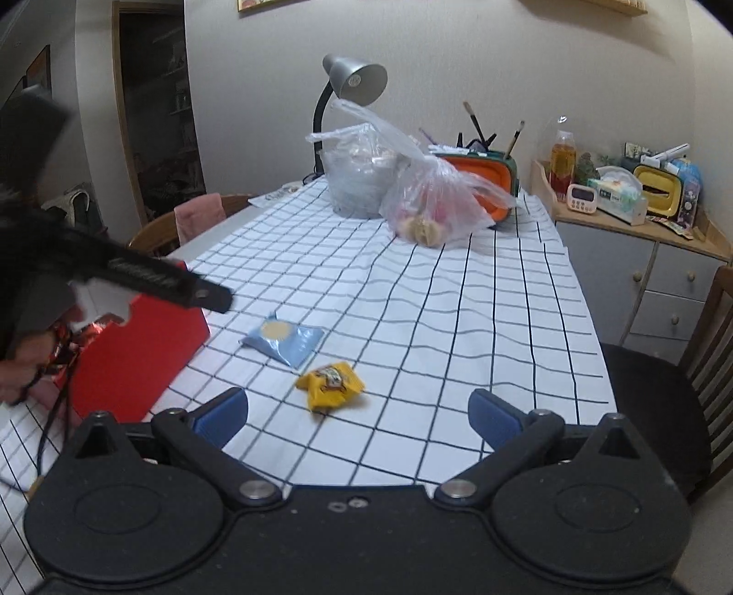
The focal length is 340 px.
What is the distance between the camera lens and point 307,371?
353 millimetres

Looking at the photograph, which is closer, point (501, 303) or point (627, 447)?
point (627, 447)

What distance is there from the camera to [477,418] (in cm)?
11.9

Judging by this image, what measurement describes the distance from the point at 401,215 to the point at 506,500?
1.959 feet

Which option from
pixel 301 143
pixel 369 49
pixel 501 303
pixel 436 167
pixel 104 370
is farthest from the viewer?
pixel 301 143

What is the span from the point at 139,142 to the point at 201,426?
12.181 feet

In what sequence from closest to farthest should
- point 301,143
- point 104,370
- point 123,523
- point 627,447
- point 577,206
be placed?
point 123,523
point 627,447
point 104,370
point 577,206
point 301,143

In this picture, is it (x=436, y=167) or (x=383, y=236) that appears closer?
(x=436, y=167)

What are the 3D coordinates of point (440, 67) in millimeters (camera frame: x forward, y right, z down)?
(805, 239, -725)

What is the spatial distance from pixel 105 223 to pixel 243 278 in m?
1.864

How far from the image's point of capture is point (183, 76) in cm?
235.0

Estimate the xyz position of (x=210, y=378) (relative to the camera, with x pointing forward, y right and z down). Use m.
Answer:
(0.349, -0.167, 0.074)

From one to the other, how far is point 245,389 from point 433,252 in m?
0.379

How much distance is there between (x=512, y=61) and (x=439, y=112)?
0.293 metres

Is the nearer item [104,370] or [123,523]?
[123,523]

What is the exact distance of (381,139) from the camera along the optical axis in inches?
21.68

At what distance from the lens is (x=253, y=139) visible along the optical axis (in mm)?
1114

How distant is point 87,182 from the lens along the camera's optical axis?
4.905 ft

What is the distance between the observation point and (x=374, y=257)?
1.810ft

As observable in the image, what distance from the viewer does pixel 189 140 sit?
2.782 meters

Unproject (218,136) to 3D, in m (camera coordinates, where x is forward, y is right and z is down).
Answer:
(1.150, -0.568, -0.699)

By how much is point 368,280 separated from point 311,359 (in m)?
0.172

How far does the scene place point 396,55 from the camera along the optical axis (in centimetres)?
82.1
